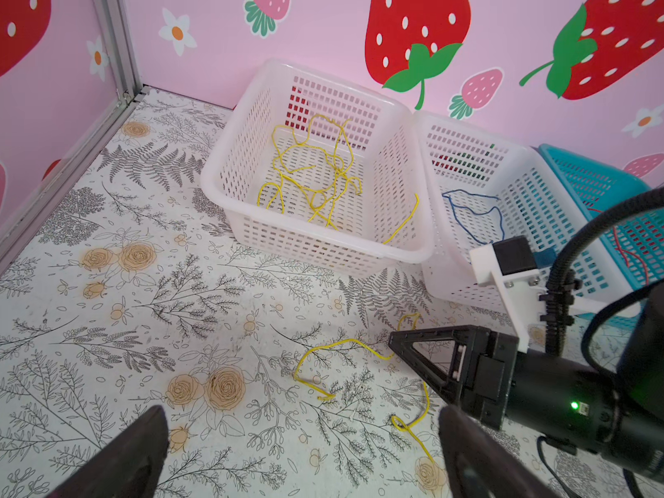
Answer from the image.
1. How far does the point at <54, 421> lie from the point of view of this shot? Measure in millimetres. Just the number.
209
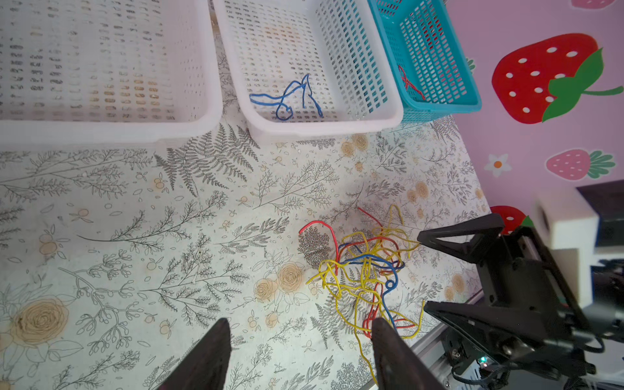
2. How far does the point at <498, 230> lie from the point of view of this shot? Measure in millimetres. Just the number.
228
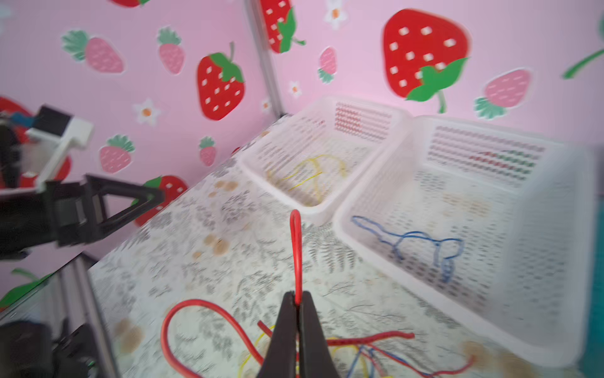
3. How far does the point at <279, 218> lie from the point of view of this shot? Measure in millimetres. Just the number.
492
